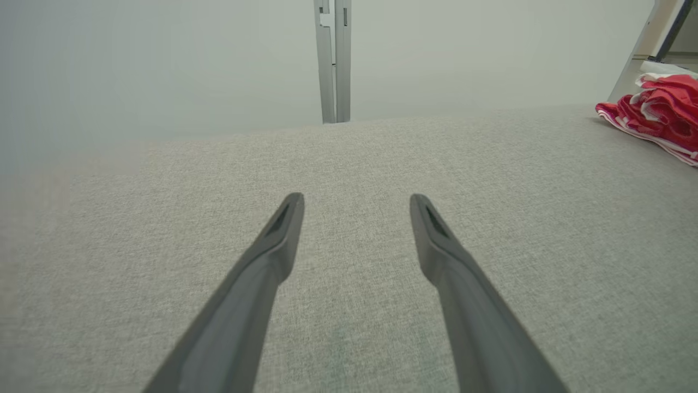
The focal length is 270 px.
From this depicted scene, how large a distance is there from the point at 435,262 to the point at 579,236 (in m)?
0.200

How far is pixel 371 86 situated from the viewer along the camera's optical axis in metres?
0.690

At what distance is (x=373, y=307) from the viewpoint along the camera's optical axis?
0.164m

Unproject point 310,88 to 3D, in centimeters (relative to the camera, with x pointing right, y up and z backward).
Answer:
(-9.4, 24.7, -66.0)

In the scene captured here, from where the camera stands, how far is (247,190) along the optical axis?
25.4 centimetres

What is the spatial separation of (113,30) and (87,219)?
49.7 cm

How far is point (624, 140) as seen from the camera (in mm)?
352

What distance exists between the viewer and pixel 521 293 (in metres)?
0.171

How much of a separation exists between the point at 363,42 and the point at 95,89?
0.606 m

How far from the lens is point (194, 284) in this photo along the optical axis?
0.175 metres

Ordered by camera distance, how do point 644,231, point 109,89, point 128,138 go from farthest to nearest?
point 128,138 → point 109,89 → point 644,231

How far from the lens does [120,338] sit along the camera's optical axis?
0.486 ft

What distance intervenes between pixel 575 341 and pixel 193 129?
0.759 meters

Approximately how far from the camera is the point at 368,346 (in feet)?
0.483

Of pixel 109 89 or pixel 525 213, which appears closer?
pixel 525 213

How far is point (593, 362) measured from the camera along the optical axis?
141 millimetres

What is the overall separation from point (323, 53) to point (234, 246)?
55.3 cm

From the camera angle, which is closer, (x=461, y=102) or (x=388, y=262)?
(x=388, y=262)

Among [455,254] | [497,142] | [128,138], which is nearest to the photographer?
[455,254]

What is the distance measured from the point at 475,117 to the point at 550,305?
12.94 inches

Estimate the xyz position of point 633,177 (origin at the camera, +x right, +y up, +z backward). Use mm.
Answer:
(310, 10, -275)

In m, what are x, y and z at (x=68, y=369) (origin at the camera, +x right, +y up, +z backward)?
(-0.155, -0.101, -0.134)

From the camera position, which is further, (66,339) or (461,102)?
(461,102)
